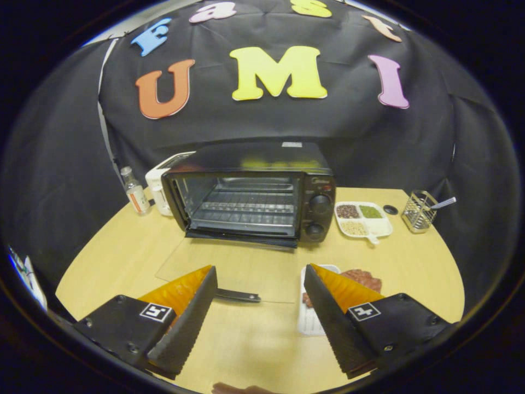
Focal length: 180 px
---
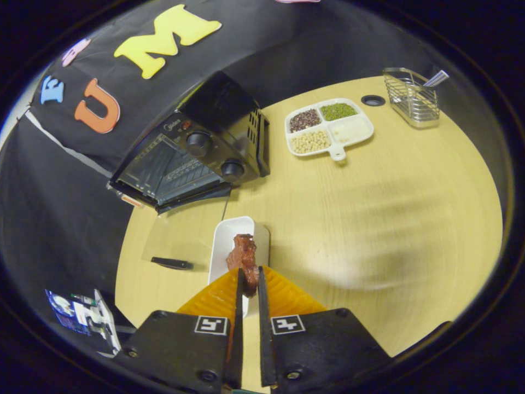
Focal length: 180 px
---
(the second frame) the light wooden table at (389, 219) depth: 6.8 inches
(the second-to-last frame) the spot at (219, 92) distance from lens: 21.4 inches
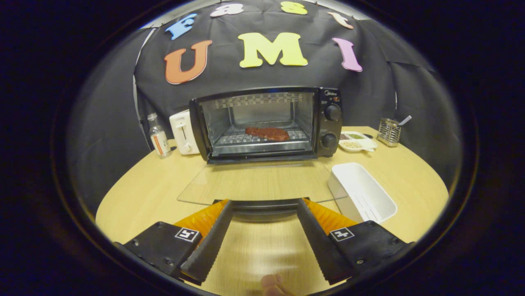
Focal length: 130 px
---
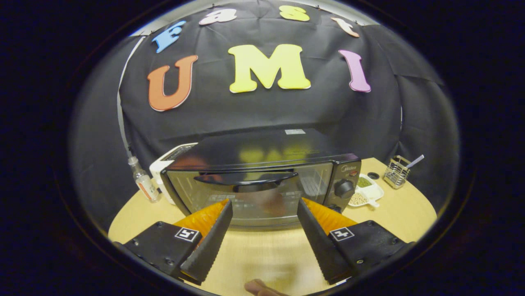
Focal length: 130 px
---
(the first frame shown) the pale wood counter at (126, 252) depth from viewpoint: 14.3 inches
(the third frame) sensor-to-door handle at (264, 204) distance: 6.0 inches
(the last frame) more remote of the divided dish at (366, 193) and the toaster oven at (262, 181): The divided dish
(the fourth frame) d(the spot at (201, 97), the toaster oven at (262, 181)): 20.7 inches
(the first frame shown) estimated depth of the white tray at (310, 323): 7.8 inches
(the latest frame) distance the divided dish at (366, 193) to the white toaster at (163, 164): 23.0 inches
